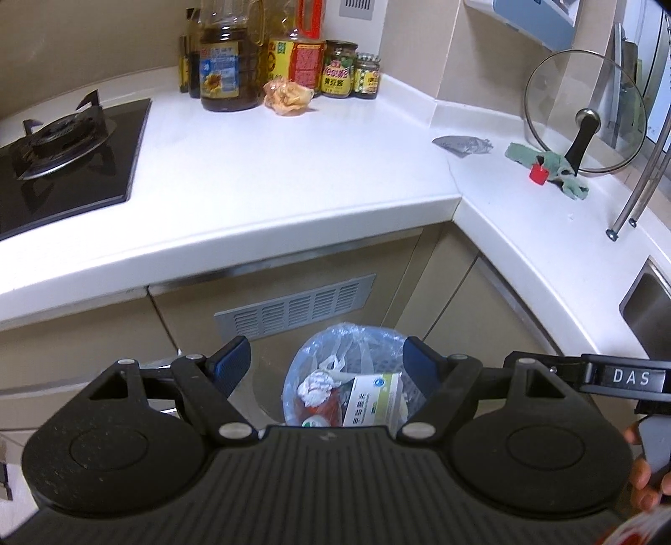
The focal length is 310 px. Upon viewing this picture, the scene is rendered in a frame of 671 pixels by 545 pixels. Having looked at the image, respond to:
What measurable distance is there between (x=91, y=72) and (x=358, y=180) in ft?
2.30

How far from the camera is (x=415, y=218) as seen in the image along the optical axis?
0.35 m

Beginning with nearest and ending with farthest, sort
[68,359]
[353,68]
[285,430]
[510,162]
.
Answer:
[285,430]
[68,359]
[510,162]
[353,68]

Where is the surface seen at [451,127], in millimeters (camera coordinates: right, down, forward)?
(247, -275, 546)

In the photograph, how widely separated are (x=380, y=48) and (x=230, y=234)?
24.36 inches

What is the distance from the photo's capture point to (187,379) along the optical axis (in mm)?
82

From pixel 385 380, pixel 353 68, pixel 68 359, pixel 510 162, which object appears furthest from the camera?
pixel 353 68

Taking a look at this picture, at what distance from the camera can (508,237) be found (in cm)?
32.0

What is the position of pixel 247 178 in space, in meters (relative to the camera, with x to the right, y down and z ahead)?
(-0.089, -0.097, 0.332)

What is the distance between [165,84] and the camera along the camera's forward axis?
57.5 cm

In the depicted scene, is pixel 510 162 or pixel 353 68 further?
pixel 353 68

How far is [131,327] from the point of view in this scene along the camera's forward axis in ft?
1.03

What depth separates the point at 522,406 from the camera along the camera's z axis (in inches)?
2.40

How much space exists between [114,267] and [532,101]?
893mm

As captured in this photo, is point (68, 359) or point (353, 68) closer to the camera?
point (68, 359)

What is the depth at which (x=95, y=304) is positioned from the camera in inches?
10.39

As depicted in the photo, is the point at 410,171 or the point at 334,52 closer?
the point at 410,171

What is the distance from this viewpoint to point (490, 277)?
0.37m

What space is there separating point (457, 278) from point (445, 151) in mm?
210

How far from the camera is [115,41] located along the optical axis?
44.5 centimetres

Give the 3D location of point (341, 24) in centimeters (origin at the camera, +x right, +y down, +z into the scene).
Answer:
(2.9, -52.4, 53.0)

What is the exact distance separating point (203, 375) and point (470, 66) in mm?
644

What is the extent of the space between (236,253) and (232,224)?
0.091 feet
